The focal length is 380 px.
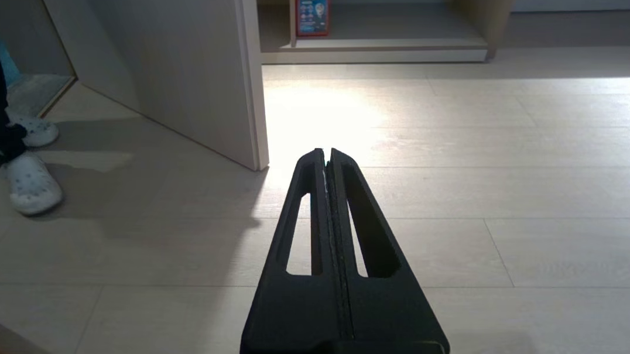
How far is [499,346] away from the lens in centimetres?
75.4

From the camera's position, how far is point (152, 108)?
1.219 metres

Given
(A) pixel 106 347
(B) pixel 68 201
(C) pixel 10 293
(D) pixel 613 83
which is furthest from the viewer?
(D) pixel 613 83

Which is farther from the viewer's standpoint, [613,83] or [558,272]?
[613,83]

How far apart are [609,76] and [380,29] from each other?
0.899 m

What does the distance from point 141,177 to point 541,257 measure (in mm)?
1059

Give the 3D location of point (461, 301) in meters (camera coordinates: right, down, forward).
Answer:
(0.309, 0.263, 0.819)

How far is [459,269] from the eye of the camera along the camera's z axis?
2.877 feet

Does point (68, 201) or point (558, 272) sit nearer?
point (558, 272)

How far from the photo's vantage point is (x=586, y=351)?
750 mm

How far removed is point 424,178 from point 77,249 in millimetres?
931

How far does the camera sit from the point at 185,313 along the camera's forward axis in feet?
2.594

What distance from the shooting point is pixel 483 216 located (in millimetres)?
996

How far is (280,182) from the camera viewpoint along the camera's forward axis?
3.490 ft

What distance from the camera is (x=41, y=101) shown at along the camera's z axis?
1.321m

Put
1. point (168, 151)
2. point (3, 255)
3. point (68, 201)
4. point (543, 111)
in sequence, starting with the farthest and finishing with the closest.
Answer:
point (543, 111), point (168, 151), point (68, 201), point (3, 255)

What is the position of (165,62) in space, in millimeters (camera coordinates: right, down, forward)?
(-417, -321, 1035)

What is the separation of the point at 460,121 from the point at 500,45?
66.2 centimetres

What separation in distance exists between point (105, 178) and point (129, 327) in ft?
1.604

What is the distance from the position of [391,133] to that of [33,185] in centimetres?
104.5

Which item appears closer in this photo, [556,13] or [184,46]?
[184,46]

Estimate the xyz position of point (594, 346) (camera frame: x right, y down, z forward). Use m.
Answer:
(0.537, 0.327, 0.758)

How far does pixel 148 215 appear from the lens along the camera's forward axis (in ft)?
3.204
